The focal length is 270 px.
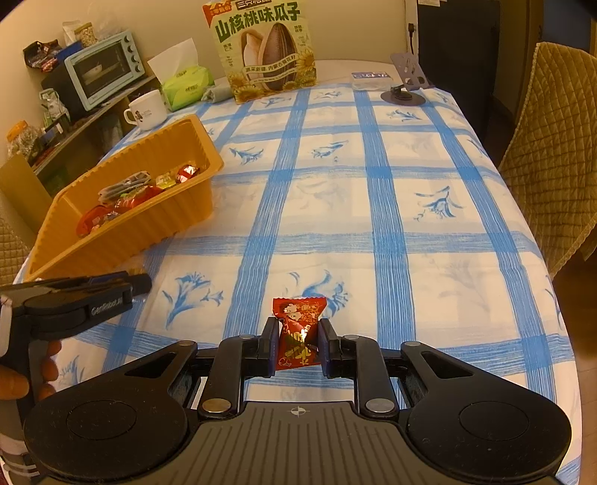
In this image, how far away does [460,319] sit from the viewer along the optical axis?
0.596 ft

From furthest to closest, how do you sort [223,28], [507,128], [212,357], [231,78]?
[507,128]
[231,78]
[223,28]
[212,357]

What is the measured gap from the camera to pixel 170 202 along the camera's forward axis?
0.247 m

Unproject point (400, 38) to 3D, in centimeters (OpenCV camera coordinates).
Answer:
(43.2, -92.4, 84.0)

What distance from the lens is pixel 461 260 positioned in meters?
0.213

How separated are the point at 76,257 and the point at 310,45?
56.5cm

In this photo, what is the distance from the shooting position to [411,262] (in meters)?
0.220

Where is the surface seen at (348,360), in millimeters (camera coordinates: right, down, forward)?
(17, 34, 89)

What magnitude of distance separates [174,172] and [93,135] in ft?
4.162

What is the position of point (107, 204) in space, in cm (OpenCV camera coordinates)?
(-27.8, -7.8, 33.3)

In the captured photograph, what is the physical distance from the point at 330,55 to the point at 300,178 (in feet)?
3.423

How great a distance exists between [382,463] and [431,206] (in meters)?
0.264

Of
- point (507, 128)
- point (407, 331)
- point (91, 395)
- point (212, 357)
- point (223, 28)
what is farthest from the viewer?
point (507, 128)

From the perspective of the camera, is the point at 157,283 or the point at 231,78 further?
the point at 231,78

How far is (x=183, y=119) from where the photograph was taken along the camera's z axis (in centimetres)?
35.8

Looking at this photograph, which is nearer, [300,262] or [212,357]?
[212,357]

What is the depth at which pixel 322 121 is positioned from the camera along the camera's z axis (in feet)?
1.333

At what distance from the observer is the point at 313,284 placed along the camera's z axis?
0.735 feet

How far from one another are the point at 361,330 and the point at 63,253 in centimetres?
29.0

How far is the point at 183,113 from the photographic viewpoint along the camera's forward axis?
57.3cm

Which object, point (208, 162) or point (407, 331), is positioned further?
point (208, 162)

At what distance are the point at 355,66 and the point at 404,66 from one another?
0.998 feet

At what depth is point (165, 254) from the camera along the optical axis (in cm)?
27.2
